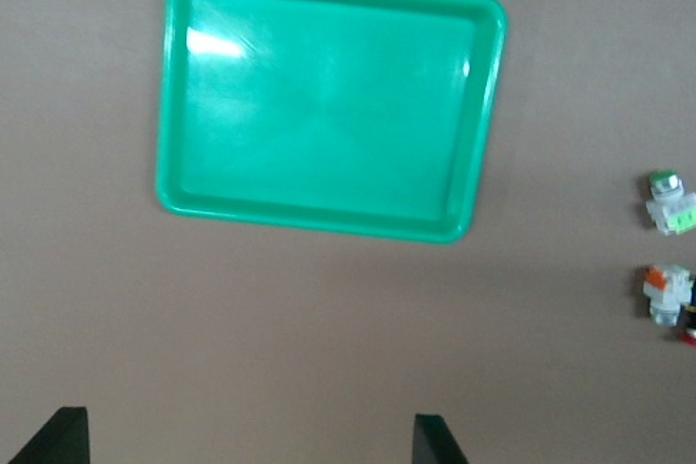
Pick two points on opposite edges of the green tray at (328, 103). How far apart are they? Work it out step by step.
True span ≈ 34.0 cm
Edge pixels: (162, 86), (489, 122)
Apparent span = √((489 - 162)² + (122 - 86)²) = 329 px
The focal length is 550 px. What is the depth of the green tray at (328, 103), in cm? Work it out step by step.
Depth = focal length · true span / apparent span = 550 · 34.0 / 329 = 56.8 cm
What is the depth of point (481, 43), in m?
0.562
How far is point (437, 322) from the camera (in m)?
0.646
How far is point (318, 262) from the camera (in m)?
0.630
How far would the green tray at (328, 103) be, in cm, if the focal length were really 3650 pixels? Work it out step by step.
Depth = focal length · true span / apparent span = 3650 · 34.0 / 329 = 377.2 cm
